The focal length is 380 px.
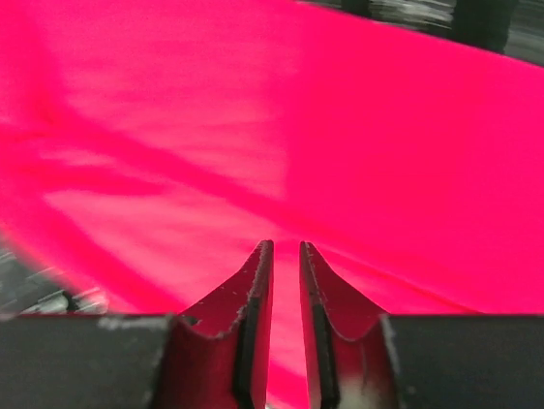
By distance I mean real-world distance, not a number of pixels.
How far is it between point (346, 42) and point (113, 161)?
0.15m

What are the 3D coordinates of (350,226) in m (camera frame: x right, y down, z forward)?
(0.039, 0.011, 0.185)

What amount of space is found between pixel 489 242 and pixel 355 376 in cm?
14.7

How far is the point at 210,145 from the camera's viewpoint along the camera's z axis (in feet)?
0.65

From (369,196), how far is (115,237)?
0.529 feet

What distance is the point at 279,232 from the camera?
7.89 inches

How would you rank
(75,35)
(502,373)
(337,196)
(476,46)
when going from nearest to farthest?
(502,373)
(476,46)
(337,196)
(75,35)

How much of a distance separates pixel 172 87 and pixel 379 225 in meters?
0.13

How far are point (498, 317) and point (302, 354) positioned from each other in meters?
0.20

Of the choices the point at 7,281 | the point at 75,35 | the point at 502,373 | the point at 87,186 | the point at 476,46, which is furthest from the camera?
the point at 7,281

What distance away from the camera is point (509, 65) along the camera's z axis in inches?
5.60

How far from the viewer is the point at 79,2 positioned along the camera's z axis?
0.20 metres

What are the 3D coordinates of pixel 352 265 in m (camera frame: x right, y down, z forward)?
(0.041, 0.031, 0.192)

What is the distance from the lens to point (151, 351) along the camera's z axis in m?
0.03

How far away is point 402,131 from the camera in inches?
6.36

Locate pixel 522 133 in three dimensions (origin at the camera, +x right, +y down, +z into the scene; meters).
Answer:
(0.101, -0.029, 0.147)

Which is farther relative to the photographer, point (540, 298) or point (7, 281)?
point (7, 281)

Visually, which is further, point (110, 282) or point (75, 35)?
point (110, 282)

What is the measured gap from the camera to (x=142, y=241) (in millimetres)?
236

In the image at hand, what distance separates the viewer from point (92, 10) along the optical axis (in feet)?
0.66

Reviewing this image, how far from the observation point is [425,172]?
0.16 meters

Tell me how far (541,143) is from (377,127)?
65 mm

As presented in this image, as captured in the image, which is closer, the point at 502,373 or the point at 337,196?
the point at 502,373
